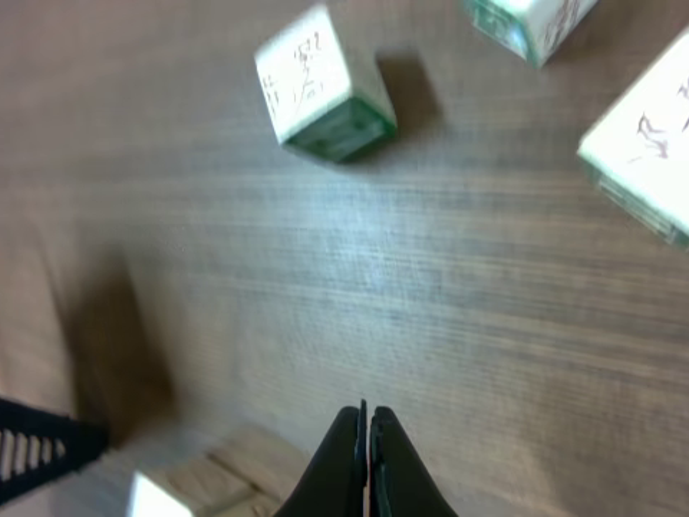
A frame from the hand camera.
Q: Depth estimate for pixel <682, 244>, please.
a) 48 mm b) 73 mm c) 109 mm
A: c
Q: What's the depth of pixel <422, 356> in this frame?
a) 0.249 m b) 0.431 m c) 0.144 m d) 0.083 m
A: c
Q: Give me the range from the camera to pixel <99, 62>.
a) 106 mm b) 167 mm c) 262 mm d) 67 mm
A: c
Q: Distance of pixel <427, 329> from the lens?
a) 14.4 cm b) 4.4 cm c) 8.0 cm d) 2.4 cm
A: a
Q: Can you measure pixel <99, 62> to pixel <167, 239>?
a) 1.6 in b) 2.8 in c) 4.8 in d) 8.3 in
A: c
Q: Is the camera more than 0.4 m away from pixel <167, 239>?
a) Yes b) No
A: b
